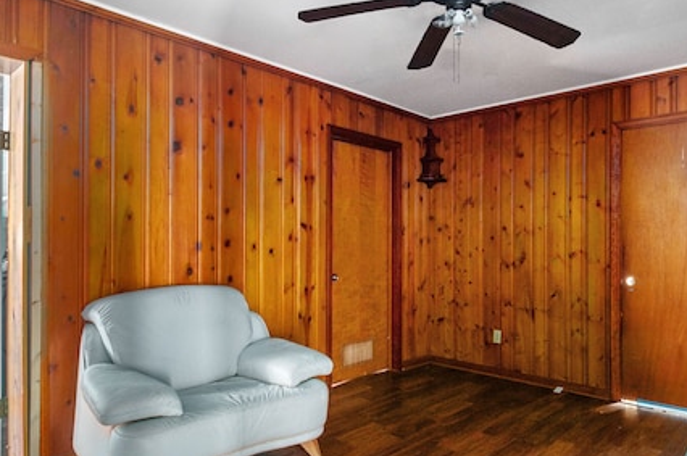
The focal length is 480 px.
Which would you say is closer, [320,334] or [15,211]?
[15,211]

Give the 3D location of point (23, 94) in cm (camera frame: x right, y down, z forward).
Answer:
(-158, -66, 266)

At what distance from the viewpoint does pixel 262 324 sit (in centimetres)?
308

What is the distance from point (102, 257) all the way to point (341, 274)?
6.17 ft

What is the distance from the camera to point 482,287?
14.4 ft

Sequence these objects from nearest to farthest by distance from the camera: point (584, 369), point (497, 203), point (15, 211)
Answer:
point (15, 211) → point (584, 369) → point (497, 203)

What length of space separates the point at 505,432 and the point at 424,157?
2655 millimetres

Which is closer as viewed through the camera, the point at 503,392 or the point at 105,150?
the point at 105,150

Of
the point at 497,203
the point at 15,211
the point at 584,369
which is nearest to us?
the point at 15,211

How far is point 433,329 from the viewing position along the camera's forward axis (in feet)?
15.6

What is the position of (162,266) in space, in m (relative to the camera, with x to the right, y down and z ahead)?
(-1.07, 0.24, 3.02)

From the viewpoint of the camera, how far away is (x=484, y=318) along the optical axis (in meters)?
4.35

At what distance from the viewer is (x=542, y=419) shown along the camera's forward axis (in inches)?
123

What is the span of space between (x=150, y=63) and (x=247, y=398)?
202 cm

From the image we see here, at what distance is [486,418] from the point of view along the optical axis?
3185 mm

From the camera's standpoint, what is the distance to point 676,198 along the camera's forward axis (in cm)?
325

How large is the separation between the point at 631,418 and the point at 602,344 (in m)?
0.61

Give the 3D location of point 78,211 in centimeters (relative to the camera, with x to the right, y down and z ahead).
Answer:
(-139, -8, 274)

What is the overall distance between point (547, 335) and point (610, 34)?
2332 millimetres

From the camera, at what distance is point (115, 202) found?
287cm

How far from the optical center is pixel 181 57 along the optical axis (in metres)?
3.16

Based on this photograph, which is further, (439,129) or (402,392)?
(439,129)

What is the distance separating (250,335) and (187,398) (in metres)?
0.63
